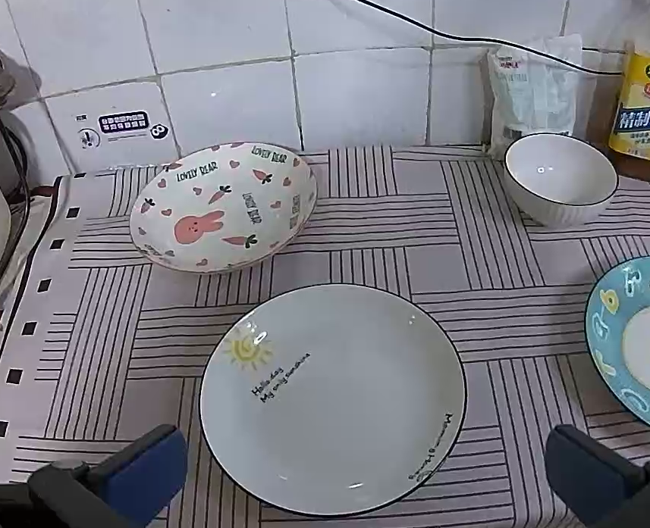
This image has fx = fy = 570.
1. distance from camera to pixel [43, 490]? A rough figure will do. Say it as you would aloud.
Eighty-one millimetres.
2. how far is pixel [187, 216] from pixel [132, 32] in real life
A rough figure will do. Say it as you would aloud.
Two hundred sixteen millimetres.
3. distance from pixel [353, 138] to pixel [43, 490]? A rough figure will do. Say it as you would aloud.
Six hundred twenty-nine millimetres.
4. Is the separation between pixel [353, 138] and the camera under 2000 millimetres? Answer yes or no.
Yes.
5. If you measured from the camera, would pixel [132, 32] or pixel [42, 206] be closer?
Pixel [132, 32].
